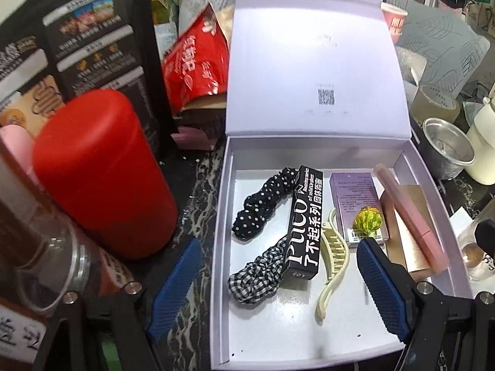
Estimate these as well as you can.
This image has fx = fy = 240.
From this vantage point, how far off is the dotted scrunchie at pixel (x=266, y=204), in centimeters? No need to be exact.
24 centimeters
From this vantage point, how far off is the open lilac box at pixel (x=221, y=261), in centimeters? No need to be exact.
18 centimeters
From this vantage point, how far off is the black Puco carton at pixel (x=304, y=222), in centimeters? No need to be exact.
20 centimeters
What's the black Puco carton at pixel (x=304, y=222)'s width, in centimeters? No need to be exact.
3 centimeters
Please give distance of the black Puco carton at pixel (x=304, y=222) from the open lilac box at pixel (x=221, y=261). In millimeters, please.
78 millimeters
